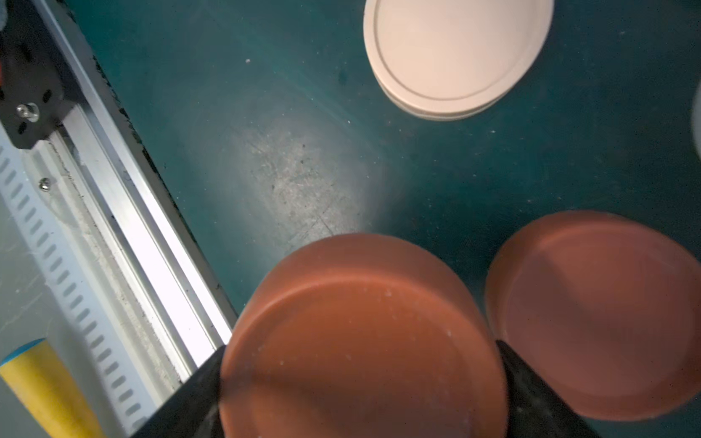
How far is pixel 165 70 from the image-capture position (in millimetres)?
182

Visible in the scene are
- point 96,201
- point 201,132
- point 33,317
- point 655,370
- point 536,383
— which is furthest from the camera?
point 33,317

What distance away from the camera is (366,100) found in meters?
0.153

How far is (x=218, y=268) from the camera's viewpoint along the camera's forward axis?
191 mm

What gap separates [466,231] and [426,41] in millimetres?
89

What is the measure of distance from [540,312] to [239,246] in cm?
16.8

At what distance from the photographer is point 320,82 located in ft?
0.517

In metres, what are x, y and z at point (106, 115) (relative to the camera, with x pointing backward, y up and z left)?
(-0.198, 0.069, 0.174)

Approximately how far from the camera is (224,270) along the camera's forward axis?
19.0 centimetres

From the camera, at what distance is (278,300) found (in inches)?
2.89

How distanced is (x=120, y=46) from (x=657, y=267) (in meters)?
0.321

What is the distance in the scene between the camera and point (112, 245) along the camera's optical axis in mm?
213

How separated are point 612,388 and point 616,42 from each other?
0.470 ft

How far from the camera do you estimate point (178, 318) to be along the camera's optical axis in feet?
0.667

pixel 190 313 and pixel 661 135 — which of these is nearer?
pixel 661 135

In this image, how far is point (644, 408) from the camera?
0.404 ft

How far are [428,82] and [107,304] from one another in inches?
10.39

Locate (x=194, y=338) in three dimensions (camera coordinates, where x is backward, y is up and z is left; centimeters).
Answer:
(-20.2, -7.6, 10.8)

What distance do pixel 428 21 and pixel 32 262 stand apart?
336 millimetres

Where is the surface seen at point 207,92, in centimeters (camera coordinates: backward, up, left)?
(-17.6, 7.6, 9.1)

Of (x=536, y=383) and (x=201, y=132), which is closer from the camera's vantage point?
(x=536, y=383)

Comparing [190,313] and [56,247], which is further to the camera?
[56,247]

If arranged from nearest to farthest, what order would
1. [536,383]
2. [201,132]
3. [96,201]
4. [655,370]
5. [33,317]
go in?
[536,383]
[655,370]
[201,132]
[96,201]
[33,317]
